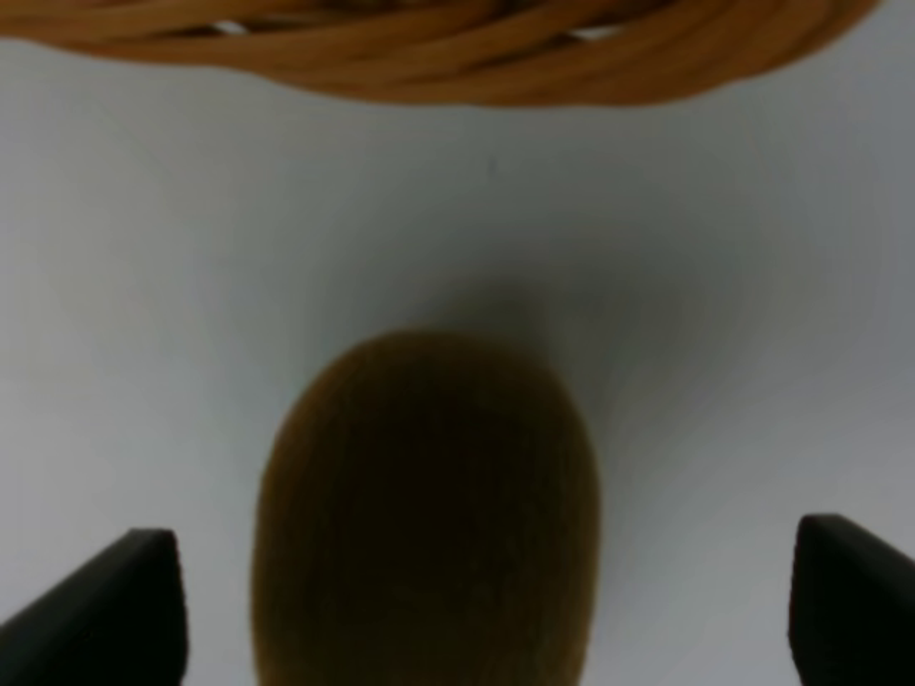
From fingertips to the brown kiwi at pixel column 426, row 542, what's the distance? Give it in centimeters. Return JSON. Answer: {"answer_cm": 1.1}
